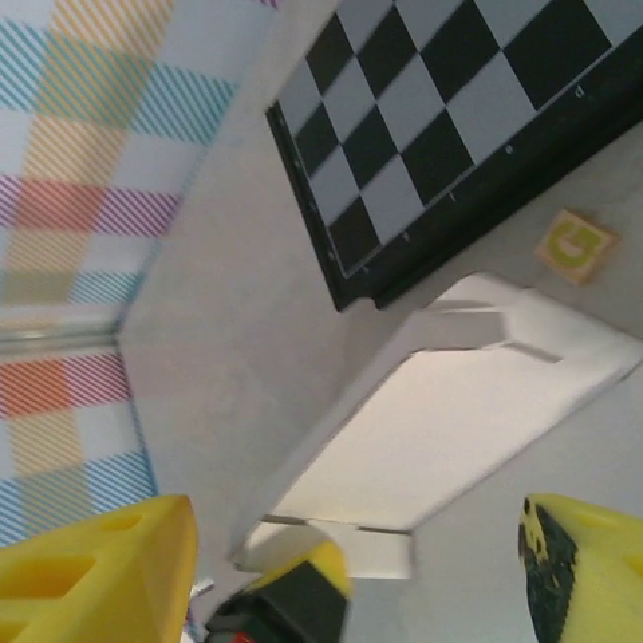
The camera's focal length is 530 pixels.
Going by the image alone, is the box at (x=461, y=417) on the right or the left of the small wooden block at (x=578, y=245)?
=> left
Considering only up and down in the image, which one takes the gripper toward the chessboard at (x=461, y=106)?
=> up
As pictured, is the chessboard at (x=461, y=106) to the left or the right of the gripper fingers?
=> right
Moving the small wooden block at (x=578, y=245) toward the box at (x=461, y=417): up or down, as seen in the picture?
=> down
